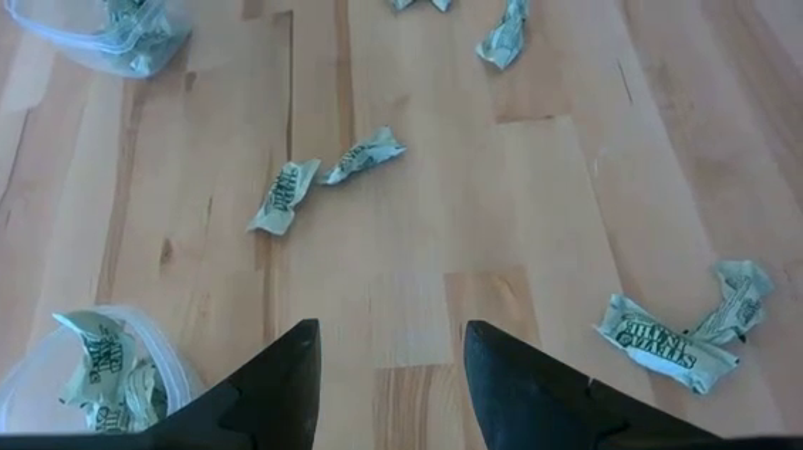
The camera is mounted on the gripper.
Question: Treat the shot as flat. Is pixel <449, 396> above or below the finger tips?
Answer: Pixel <449, 396> appears below the finger tips in the shot.

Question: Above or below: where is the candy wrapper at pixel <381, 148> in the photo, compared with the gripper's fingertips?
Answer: The candy wrapper at pixel <381, 148> appears above the gripper's fingertips in the photo.

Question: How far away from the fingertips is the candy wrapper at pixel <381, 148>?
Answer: Distance is 8 in.

